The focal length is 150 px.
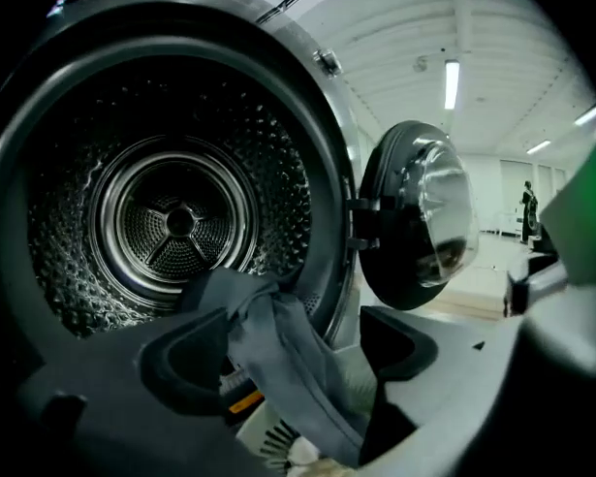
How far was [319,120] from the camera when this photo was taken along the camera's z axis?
6.74 inches

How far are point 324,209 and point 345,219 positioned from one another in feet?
0.129

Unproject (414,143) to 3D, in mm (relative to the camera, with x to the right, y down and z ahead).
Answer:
(216, -177, 200)

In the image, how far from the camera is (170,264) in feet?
1.290

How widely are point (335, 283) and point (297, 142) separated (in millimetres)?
235

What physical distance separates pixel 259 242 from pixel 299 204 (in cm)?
26.5

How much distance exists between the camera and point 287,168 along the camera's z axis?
387 millimetres

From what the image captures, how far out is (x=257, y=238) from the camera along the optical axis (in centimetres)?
59.9

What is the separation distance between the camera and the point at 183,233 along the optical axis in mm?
418

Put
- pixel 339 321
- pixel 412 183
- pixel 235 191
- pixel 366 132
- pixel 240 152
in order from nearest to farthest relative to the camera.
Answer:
pixel 412 183, pixel 339 321, pixel 240 152, pixel 235 191, pixel 366 132

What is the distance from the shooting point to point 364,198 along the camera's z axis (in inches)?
8.93

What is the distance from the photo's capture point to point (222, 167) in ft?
1.538

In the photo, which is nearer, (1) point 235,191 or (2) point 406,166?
(2) point 406,166

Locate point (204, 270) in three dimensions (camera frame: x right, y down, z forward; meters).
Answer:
(-0.346, 0.118, 0.481)

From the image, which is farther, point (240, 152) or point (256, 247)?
point (256, 247)

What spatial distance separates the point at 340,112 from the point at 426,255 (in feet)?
0.900

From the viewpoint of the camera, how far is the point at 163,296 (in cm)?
36.0
